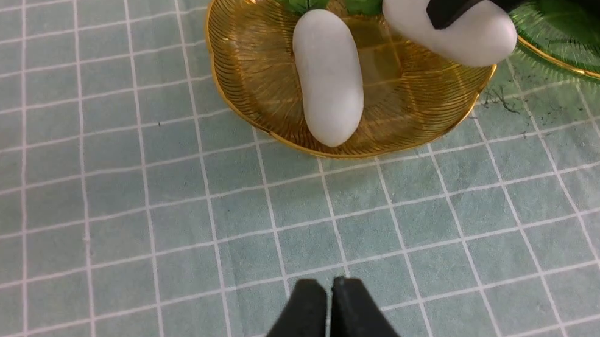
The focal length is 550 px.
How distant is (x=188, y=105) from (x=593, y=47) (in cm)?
37.6

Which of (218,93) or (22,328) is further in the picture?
(218,93)

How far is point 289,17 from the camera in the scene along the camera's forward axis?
0.524 metres

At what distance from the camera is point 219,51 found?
483mm

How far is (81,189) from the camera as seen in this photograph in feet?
1.488

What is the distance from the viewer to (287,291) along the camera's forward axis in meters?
0.412

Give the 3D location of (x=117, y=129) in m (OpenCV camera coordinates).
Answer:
(-0.156, -0.034, 0.479)

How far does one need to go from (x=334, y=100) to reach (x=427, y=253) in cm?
14.0

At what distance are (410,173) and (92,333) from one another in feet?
0.897

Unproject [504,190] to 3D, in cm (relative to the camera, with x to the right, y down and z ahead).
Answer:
(16.7, 1.8, 44.5)

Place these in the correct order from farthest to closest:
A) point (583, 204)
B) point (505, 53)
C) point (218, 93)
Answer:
1. point (218, 93)
2. point (583, 204)
3. point (505, 53)

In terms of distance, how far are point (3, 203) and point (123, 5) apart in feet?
0.715

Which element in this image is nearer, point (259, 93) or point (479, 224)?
point (479, 224)

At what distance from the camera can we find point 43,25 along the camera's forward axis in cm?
53.1

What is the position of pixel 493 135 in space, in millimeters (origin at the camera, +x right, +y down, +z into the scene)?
(166, -28, 469)

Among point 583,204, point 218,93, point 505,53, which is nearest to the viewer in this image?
point 505,53

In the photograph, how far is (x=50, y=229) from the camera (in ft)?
1.438

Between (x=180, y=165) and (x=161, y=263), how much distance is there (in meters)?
0.085

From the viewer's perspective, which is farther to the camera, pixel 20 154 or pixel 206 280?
pixel 20 154

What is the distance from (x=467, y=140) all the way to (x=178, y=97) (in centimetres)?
25.5

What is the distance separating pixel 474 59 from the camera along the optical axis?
41.3cm

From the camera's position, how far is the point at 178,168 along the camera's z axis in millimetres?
460

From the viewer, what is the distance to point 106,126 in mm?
480
